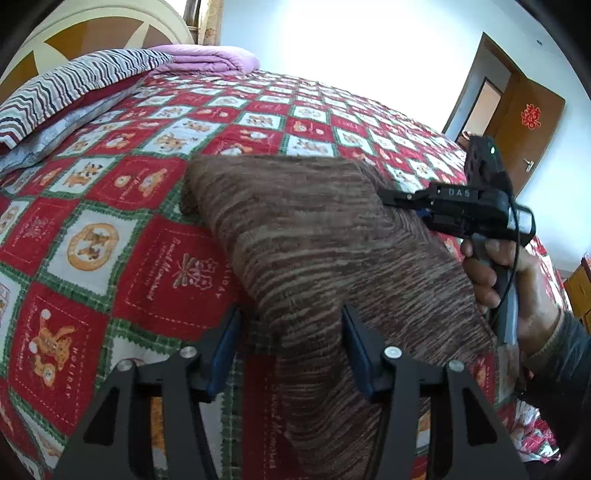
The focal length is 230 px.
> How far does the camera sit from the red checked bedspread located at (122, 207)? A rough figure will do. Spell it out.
Sixteen centimetres
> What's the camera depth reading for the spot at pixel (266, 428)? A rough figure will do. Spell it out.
Ten centimetres
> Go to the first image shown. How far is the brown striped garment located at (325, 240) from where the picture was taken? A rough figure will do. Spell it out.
Fourteen centimetres
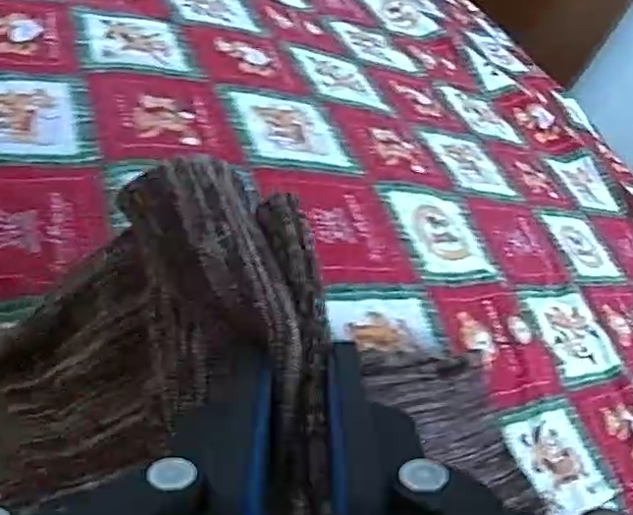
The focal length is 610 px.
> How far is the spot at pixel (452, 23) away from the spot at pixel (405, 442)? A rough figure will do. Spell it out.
Eighty-one centimetres
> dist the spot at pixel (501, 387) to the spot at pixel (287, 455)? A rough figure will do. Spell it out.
Twenty-nine centimetres
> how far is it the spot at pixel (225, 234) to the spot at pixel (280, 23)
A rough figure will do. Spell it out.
Forty-nine centimetres
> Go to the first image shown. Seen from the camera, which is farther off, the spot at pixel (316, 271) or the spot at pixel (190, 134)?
The spot at pixel (190, 134)
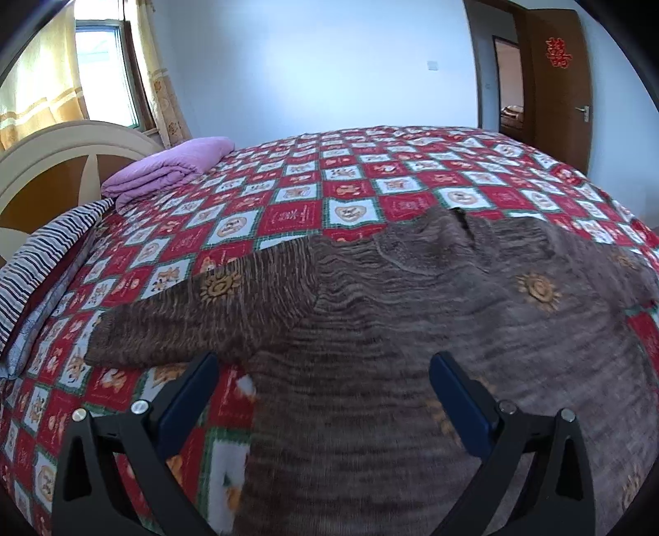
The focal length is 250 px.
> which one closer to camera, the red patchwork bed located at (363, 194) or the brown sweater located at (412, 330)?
The brown sweater
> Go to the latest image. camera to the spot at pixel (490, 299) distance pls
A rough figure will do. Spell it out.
Nineteen centimetres
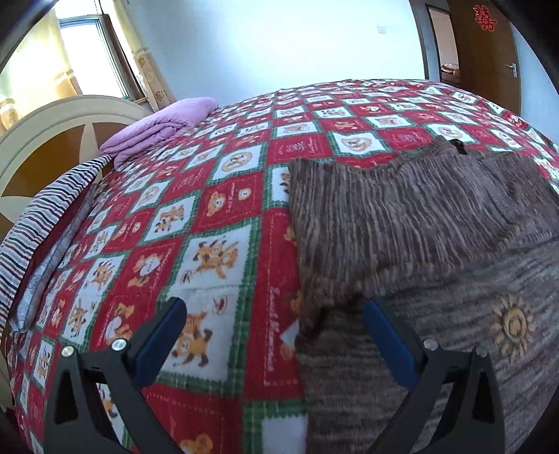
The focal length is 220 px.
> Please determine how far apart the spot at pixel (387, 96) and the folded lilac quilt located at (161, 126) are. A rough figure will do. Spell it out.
Eighty-two centimetres
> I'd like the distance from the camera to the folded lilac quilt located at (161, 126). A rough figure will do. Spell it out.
Sixty-eight centimetres
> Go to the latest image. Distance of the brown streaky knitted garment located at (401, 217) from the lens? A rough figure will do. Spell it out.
Sixteen centimetres
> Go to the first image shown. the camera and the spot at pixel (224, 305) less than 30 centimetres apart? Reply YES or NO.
YES
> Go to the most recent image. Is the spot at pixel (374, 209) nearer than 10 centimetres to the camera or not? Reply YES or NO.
NO
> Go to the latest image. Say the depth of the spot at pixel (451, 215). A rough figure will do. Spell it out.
Fourteen centimetres
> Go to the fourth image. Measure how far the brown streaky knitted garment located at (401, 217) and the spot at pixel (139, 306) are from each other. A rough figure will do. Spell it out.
Twenty-five centimetres
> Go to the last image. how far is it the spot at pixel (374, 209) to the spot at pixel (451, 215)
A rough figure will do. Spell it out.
Eight centimetres
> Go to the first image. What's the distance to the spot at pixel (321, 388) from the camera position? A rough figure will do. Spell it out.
Ten centimetres
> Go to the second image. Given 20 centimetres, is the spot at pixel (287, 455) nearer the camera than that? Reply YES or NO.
YES
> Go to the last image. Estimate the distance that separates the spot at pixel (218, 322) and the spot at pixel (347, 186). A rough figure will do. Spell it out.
Seventeen centimetres
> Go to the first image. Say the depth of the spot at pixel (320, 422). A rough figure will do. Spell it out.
Nine centimetres
